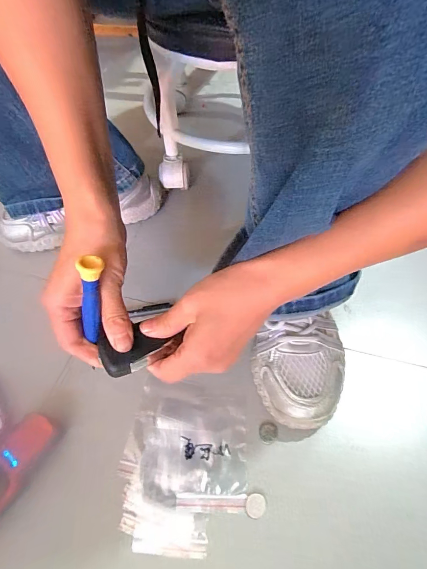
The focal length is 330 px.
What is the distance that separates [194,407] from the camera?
36.4cm

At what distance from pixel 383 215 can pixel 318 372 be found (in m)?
0.18

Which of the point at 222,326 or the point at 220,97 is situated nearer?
the point at 222,326

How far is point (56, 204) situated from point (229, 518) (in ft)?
1.33

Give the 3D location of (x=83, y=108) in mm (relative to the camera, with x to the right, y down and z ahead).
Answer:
(-95, -128, 238)

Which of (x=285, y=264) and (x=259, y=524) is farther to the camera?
(x=259, y=524)

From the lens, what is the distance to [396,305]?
0.48 metres

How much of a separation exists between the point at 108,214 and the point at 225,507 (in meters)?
0.29

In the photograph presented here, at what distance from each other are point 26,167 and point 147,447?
35.3cm

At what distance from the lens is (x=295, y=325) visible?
1.124 ft

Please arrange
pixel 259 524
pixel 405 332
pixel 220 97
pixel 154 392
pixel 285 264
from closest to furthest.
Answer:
pixel 285 264 < pixel 259 524 < pixel 154 392 < pixel 405 332 < pixel 220 97

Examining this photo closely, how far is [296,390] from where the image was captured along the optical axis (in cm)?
32.2

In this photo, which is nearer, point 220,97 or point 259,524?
point 259,524

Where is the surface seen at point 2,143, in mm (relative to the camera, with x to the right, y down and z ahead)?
(-240, -160, 371)

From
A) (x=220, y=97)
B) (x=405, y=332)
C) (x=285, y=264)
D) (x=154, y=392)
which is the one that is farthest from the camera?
(x=220, y=97)

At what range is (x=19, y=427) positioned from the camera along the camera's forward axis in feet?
1.13

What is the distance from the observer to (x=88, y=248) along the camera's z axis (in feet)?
0.76

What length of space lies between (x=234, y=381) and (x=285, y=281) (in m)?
0.20

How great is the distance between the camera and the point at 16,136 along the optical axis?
37.1 cm

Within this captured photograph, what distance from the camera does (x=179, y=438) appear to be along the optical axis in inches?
13.53

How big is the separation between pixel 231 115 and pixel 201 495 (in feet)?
2.20

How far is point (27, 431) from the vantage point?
1.125ft

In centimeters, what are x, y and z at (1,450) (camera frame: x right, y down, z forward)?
(-21.3, 16.8, 32.8)
